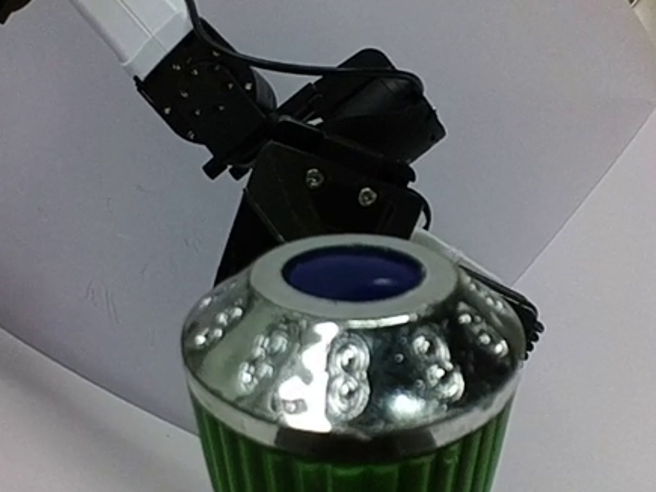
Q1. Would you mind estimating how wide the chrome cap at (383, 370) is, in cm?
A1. I'd put it at 4.3 cm.

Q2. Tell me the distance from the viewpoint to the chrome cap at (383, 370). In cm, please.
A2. The camera is 5.5 cm from the chrome cap at (383, 370).

